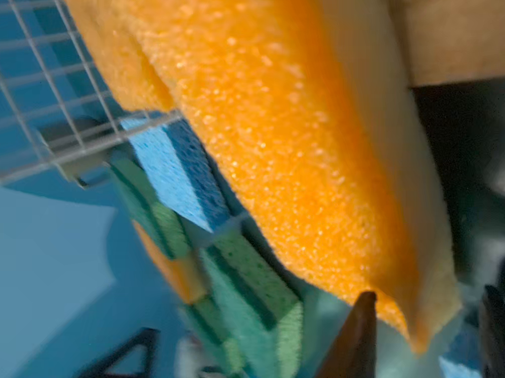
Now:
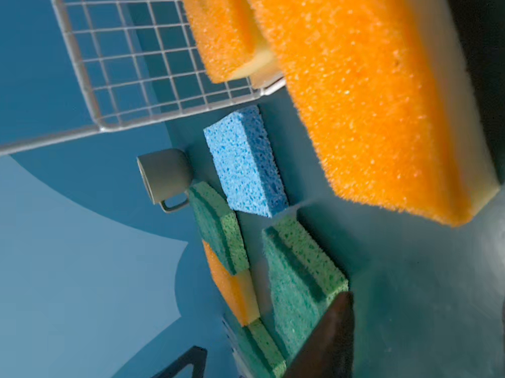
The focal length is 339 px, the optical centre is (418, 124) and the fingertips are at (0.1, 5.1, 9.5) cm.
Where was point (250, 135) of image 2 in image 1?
[179, 146]
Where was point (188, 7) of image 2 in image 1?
[76, 16]
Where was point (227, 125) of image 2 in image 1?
[148, 129]
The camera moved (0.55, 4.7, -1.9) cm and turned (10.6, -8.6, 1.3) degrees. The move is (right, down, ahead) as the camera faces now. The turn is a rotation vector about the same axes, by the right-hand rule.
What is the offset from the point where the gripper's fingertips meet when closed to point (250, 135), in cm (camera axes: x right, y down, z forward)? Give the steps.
Match in image 1: (179, 146)
Lens distortion: small
With the camera's turn undone = (179, 146) rotated by (-10.6, 8.6, -1.3) degrees = (244, 210)
Disparity in y = 210 - 135 = 75 px
Pixels from centre = 210 - 124 = 86 px
Depth = (focal length × move down - pixels from centre × move ahead) / disparity = (339 × 4.7 - 86 × (-1.9)) / 75 = (1593.3 - (-163.4)) / 75 = 1756.7 / 75 = 23.4 cm
Right of the camera = (x - centre x) × depth / focal length = (250 - 418) × 23.4 / 339 = -11.6 cm
Down from the camera = (y - centre y) × depth / focal length = (135 - 124) × 23.4 / 339 = 0.8 cm
From the fingertips = (right, down, depth) - fingertips = (-11.6, 0.8, 23.4) - (0.1, 5.1, 9.5) = (-11.7, -4.3, 13.9) cm
Is that point where the fingertips would close? no
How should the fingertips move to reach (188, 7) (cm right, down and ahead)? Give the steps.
Match in image 1: (76, 16)
Lens distortion: small
With the camera's turn undone = (76, 16) rotated by (-10.6, 8.6, -1.3) degrees = (174, 97)
Disparity in y = 97 - 7 = 90 px
Pixels from centre = 97 - 124 = -27 px
Depth = (focal length × move down - pixels from centre × move ahead) / disparity = (339 × 4.7 - (-27) × (-1.9)) / 90 = (1593.3 - 51.3) / 90 = 1542 / 90 = 17.1 cm
Right of the camera ≈ -11.6 cm
Down from the camera ≈ -5.5 cm
From the fingertips = (right, down, depth) - fingertips = (-11.6, -5.5, 17.1) - (0.1, 5.1, 9.5) = (-11.7, -10.6, 7.6) cm
Is that point where the fingertips would close? no
